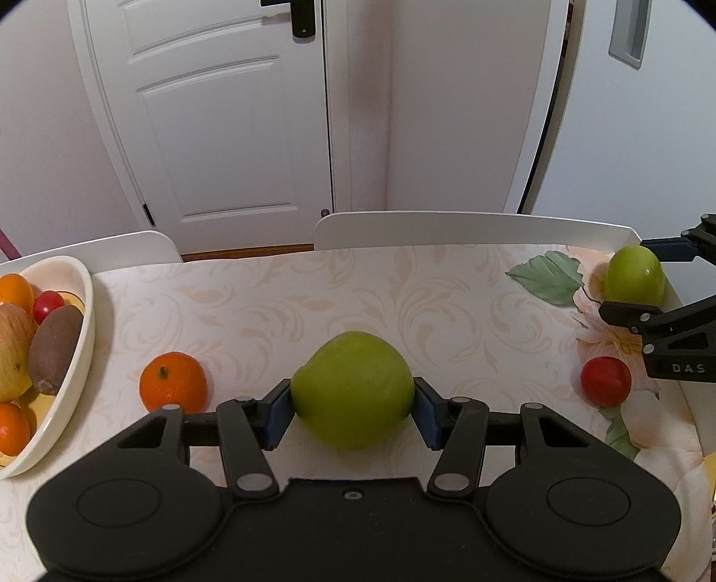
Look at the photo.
Need to know the nearer one: the red tomato located at column 605, row 382 or the green apple located at column 352, row 390.
The green apple.
depth of the point at column 355, row 183
Roughly is fine.
About 45 in.
Camera distance of the tangerine located at column 173, row 382? Roughly is fine.
About 6 in.
Estimate how far from the lens the point at column 489, row 205 is. Roughly is fine.
About 13 in.
What's the spatial distance between the tangerine located at column 173, row 382 and the green apple located at column 352, row 390? Roughly is fine.
About 4 in.
depth from camera for the white bowl located at column 76, row 358
Roughly is fine.
About 6 in.
